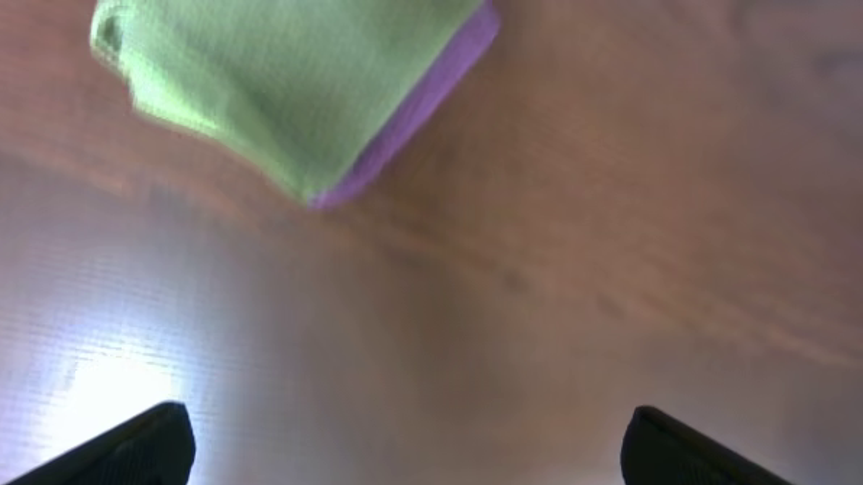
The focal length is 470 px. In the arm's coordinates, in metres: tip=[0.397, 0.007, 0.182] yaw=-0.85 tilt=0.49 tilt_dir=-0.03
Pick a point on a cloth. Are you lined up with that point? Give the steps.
Cloth: pixel (277, 78)
Spot straight below the gripper: (290, 286)
Offset right in the picture ≈ -0.011 m
Offset up in the picture ≈ 0.100 m
Picture right, in the arm's axes = (cos(yaw), sin(yaw)) = (cos(-0.85), sin(-0.85)) = (0.660, -0.751)
Picture up, in the arm's axes = (-sin(yaw), cos(yaw)) = (0.751, 0.660)
Move = offset right · picture right + offset up · picture up = -0.011 · (0.660, -0.751) + 0.100 · (0.751, 0.660) = (0.068, 0.074) m
New position = tip + move = (0.397, 0.007) + (0.068, 0.074) = (0.465, 0.081) m
Length of the move = √(0.068² + 0.074²) = 0.100 m
Lined up (within 0.02 m)? 0.100 ≥ 0.02, so no
